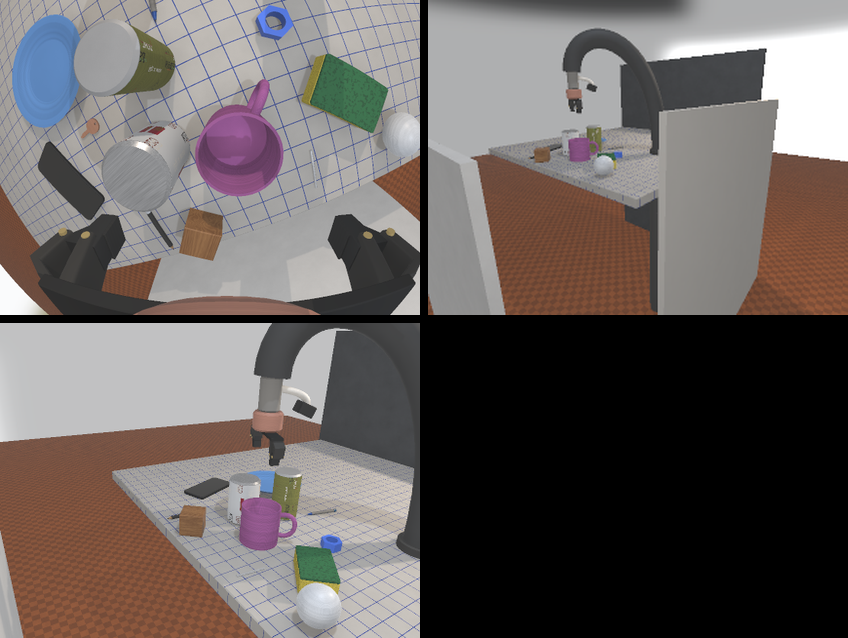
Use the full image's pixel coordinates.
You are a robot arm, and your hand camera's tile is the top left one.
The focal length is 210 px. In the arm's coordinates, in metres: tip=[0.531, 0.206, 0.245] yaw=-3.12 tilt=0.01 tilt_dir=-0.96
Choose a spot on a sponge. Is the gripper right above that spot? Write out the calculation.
Sponge: pixel (344, 92)
Going straight down, the gripper lands at: (227, 138)
Gap right in the picture: about 0.141 m
Gap up in the picture: about 0.069 m
Picture right, in the arm's axes = (cos(yaw), sin(yaw)) = (cos(-3.12), sin(-3.12)) = (-1.000, -0.022)
Picture up, in the arm's axes = (-sin(yaw), cos(yaw)) = (0.022, -1.000)
Move = gap right * picture right + gap up * picture up = 0.141 * (-1.000, -0.022) + 0.069 * (0.022, -1.000) = (-0.139, -0.072) m
New position = tip + move = (0.531, 0.206) + (-0.139, -0.072) = (0.392, 0.134) m
Distance to move = sqrt((-0.139)^2 + (-0.072)^2) = 0.157 m
Lined up (within 0.02 m)? 0.157 >= 0.02, so no
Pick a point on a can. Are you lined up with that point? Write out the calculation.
Can: pixel (146, 166)
Going straight down, the gripper lands at: (227, 138)
Gap right in the picture: about -0.071 m
Gap up in the picture: about 0.003 m
Picture right, in the arm's axes = (cos(yaw), sin(yaw)) = (cos(-3.12), sin(-3.12)) = (-1.000, -0.022)
Picture up, in the arm's axes = (-sin(yaw), cos(yaw)) = (0.022, -1.000)
Move = gap right * picture right + gap up * picture up = -0.071 * (-1.000, -0.022) + 0.003 * (0.022, -1.000) = (0.071, -0.001) m
New position = tip + move = (0.531, 0.206) + (0.071, -0.001) = (0.602, 0.205) m
Distance to move = sqrt(0.071^2 + (-0.001)^2) = 0.071 m
Lined up (within 0.02 m)? 0.071 >= 0.02, so no
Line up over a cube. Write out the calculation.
Cube: pixel (202, 234)
Going straight down, the gripper lands at: (227, 138)
Gap right in the picture: about -0.035 m
Gap up in the picture: about -0.119 m
Picture right, in the arm's axes = (cos(yaw), sin(yaw)) = (cos(-3.12), sin(-3.12)) = (-1.000, -0.022)
Picture up, in the arm's axes = (-sin(yaw), cos(yaw)) = (0.022, -1.000)
Move = gap right * picture right + gap up * picture up = -0.035 * (-1.000, -0.022) + (-0.119) * (0.022, -1.000) = (0.032, 0.120) m
New position = tip + move = (0.531, 0.206) + (0.032, 0.120) = (0.563, 0.326) m
Distance to move = sqrt(0.032^2 + 0.120^2) = 0.124 m
Lined up before the move (within 0.02 m)? 0.124 >= 0.02, so no
